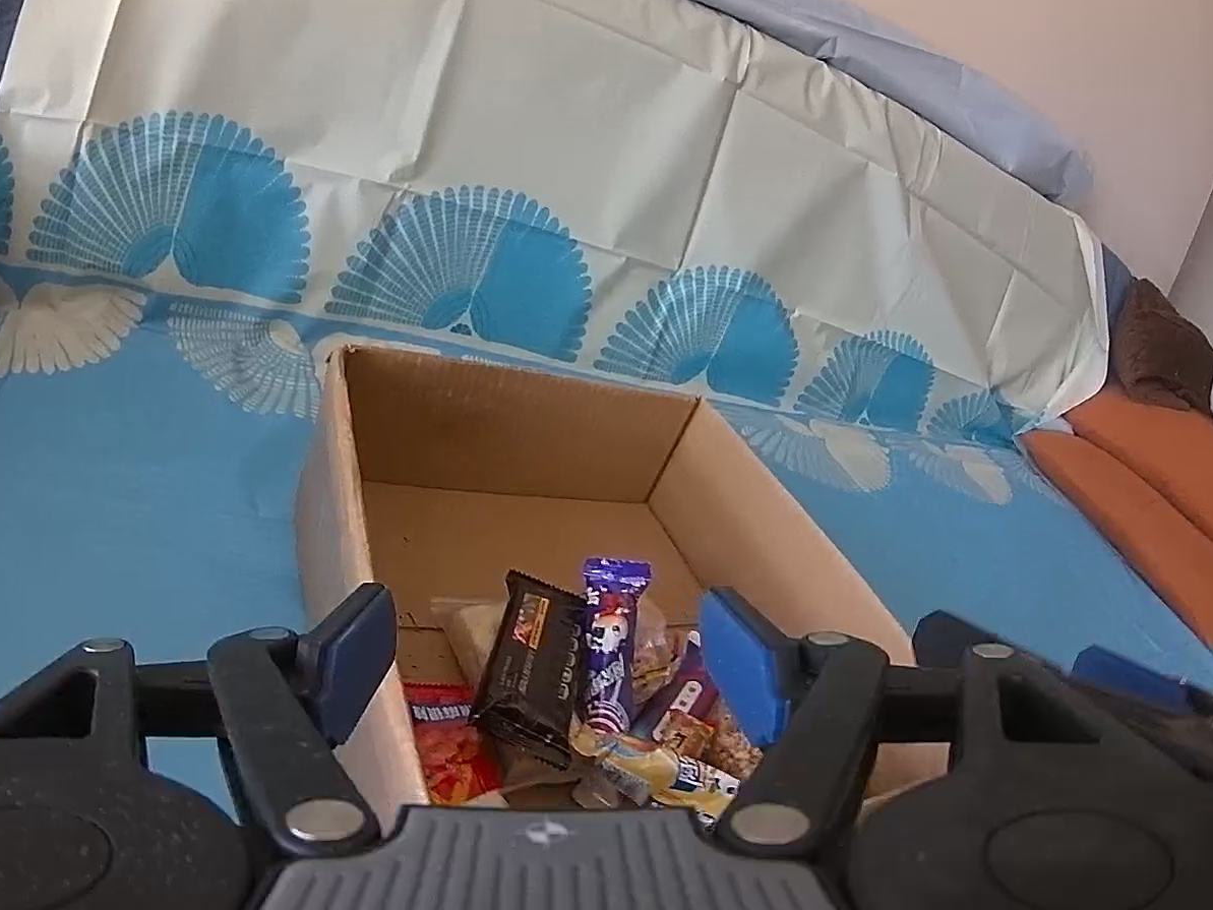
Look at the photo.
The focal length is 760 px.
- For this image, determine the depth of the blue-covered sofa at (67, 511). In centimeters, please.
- 41.0 cm
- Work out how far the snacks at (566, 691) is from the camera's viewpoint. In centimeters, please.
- 35.4 cm
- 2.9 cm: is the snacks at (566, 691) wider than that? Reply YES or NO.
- YES
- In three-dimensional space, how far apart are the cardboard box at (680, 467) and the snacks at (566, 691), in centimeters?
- 26.0 cm
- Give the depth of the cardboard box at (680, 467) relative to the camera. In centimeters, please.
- 57.7 cm
